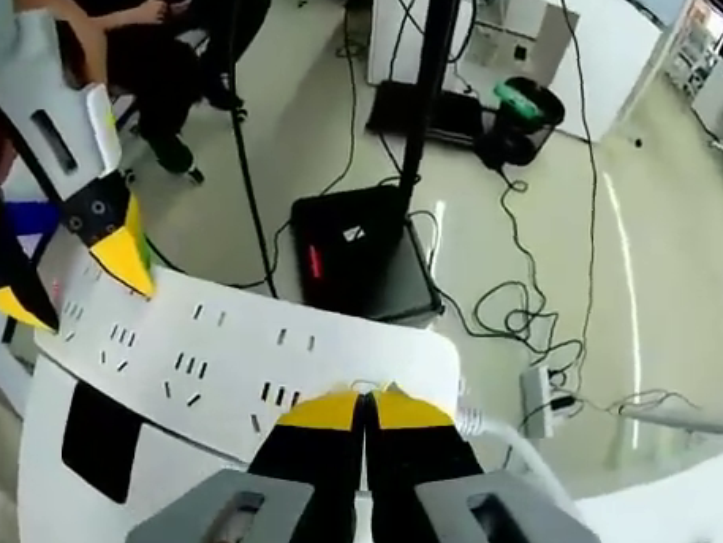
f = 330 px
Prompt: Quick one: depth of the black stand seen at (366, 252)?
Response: 37.2 in

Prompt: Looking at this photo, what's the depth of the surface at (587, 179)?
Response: 47.4 in

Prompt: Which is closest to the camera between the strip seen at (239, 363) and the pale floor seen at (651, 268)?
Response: The strip

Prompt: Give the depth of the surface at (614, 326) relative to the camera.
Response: 36.0 in

